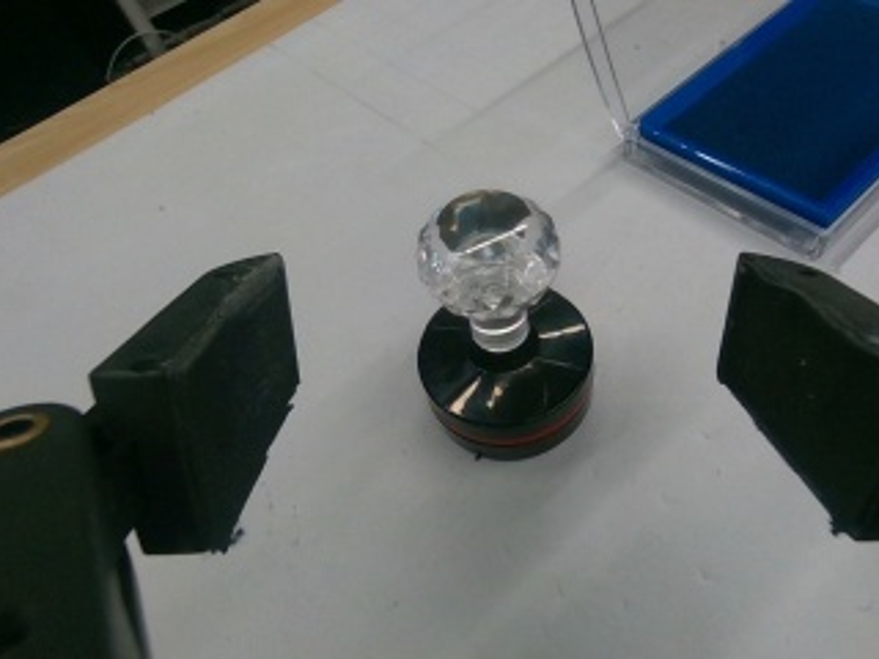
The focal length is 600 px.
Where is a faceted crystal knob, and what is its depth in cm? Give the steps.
Pixel: (487, 240)
Opposite edges: (448, 306), (548, 216)
Size in the image = √((548 − 448)² + (306 − 216)²) = 135 px
Actual size ≈ 3.2 cm
Distance from the camera = focal length × actual size / size in the image = 600 × 3.2 / 135 = 14.2 cm
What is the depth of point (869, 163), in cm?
20.7
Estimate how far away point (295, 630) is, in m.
0.163
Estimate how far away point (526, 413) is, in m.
0.166
